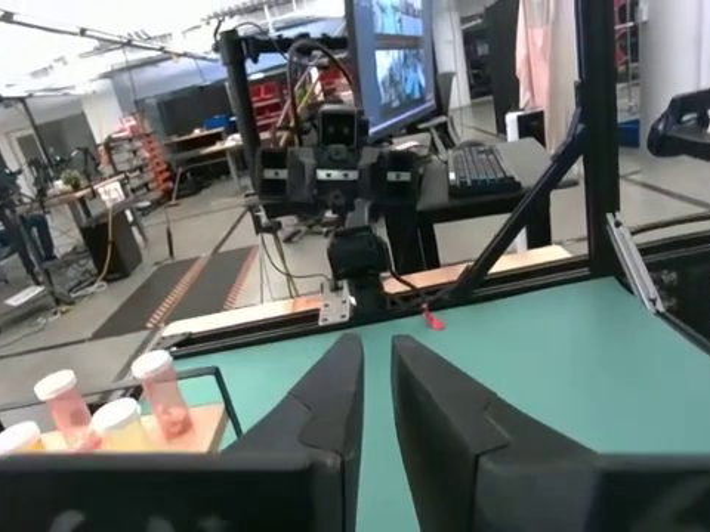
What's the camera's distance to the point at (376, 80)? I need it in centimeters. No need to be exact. From the viewpoint of this photo, the point at (376, 80) is 105 cm away.
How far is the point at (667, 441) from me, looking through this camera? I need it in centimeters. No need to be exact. Measured from the camera, the point at (667, 441) is 45 cm away.
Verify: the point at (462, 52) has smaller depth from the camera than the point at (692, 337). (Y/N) N
